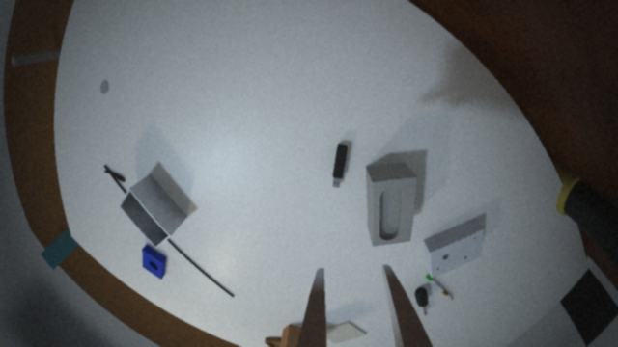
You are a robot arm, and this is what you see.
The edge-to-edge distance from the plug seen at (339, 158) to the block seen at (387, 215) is 2.5 cm.
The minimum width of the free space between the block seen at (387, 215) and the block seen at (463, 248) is 5.5 cm.
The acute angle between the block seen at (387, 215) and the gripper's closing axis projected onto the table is 82°.
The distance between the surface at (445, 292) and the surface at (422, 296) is 6.8 cm.
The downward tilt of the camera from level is 66°.
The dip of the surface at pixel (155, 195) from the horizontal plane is 90°.
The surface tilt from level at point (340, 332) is 0°.
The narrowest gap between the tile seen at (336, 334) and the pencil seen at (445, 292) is 18.4 cm.
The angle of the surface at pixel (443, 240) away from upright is 1°.
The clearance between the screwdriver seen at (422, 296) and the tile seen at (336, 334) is 13.8 cm.
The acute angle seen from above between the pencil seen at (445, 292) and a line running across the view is 43°.
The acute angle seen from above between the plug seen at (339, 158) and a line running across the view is 84°.
